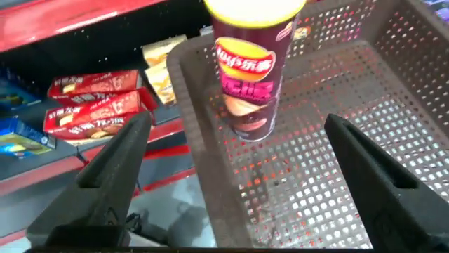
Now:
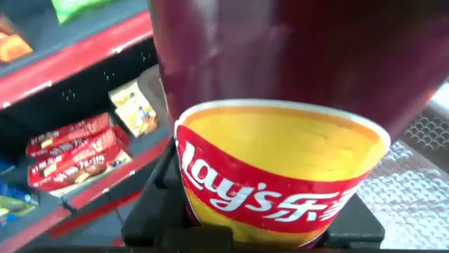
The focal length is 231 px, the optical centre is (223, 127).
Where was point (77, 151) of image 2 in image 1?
[96, 107]
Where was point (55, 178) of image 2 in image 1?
[70, 130]
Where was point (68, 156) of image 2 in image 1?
[86, 110]
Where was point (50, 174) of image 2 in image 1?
[66, 125]
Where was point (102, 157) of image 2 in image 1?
[121, 120]
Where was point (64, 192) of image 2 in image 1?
[80, 143]
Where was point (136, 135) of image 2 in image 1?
[164, 102]
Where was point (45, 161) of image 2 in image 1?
[64, 109]
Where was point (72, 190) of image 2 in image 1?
[88, 143]
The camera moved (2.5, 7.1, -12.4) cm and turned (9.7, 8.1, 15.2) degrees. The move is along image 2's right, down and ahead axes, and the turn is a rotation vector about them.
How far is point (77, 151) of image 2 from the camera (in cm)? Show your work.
Same point in image 1: (96, 107)
Lens distortion: small
With the camera's turn undone = (96, 107) rotated by (-9.7, -8.1, -15.2) degrees = (52, 188)
Disparity in y = 188 - 151 = 37 px
Pixels from centre = 188 - 127 = 61 px
Depth = (focal length * move down - pixels from centre * move ahead) / disparity = (231 * 7.1 - 61 * (-12.4)) / 37 = (1640.1 - (-756.4)) / 37 = 2396.5 / 37 = 64.8 cm
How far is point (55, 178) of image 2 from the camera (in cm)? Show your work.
Same point in image 1: (70, 130)
Lens distortion: small
With the camera's turn undone = (70, 130) rotated by (-9.7, -8.1, -15.2) degrees = (24, 223)
Disparity in y = 223 - 178 = 45 px
Pixels from centre = 223 - 127 = 96 px
Depth = (focal length * move down - pixels from centre * move ahead) / disparity = (231 * 7.1 - 96 * (-12.4)) / 45 = (1640.1 - (-1190.4)) / 45 = 2830.5 / 45 = 62.9 cm
